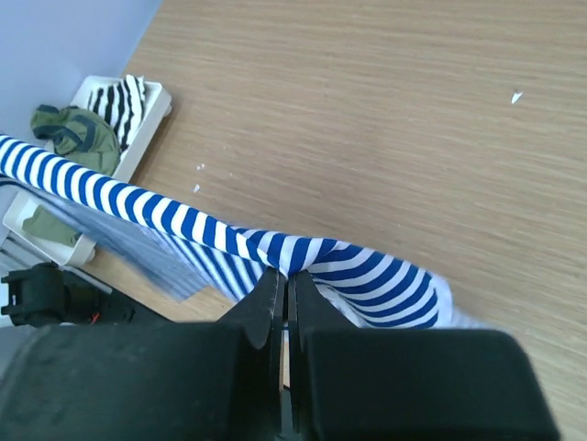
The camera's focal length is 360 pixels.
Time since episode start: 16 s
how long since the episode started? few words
16 seconds
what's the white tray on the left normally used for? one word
Storage
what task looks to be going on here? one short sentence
The gripper is handling a blue-and-white striped piece of fabric.
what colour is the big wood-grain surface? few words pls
Light brown
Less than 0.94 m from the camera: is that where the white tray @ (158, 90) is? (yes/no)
yes
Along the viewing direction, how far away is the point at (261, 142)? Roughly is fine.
0.62 m
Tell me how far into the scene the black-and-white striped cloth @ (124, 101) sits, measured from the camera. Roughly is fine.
0.71 m
